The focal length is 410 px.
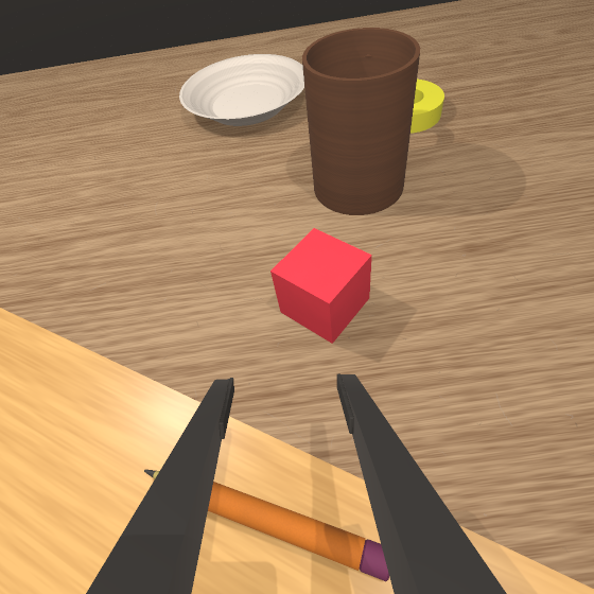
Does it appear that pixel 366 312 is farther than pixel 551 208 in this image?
No

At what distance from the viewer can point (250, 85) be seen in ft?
1.611

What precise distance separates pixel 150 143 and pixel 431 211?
0.305 meters

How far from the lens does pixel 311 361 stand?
26.5 centimetres

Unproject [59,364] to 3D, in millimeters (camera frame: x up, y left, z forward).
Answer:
(-46, 163, 283)

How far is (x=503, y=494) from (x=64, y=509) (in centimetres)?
23.3

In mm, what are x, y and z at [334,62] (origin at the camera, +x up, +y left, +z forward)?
(179, -29, 313)

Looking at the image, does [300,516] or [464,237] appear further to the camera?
[464,237]

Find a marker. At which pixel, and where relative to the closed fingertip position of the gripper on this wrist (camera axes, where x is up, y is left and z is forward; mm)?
(297,529), offset (-75, -5, 22)

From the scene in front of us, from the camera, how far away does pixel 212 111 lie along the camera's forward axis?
0.462 m

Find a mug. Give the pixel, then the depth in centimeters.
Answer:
[360, 116], 27.3 centimeters

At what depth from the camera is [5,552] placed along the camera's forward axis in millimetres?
215

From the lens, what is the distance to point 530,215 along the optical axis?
32.1 cm

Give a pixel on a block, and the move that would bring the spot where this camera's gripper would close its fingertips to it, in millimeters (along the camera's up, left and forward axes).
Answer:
(322, 283), offset (44, -20, 72)

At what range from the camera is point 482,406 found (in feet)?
0.773

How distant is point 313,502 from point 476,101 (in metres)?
0.415

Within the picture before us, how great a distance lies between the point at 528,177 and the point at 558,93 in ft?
0.475

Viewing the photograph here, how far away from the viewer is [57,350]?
290mm

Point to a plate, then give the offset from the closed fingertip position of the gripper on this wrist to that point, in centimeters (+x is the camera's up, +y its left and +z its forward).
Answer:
[243, 88], offset (28.4, 5.9, 31.6)

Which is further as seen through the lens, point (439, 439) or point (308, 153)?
point (308, 153)

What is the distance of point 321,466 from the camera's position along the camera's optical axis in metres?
0.224
